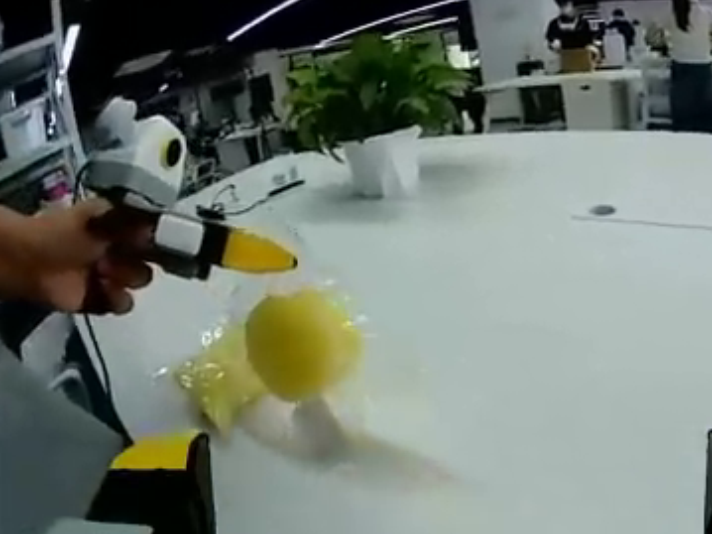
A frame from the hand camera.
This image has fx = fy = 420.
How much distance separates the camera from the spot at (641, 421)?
It's about 21.7 cm away.

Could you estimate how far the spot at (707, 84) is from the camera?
Maybe 167.7 cm.

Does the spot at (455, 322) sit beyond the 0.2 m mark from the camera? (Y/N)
Y

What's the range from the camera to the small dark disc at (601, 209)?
It's roughly 51.7 cm from the lens.

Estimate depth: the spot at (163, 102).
Approximately 540.9 cm.

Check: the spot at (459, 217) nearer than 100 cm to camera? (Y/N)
Y

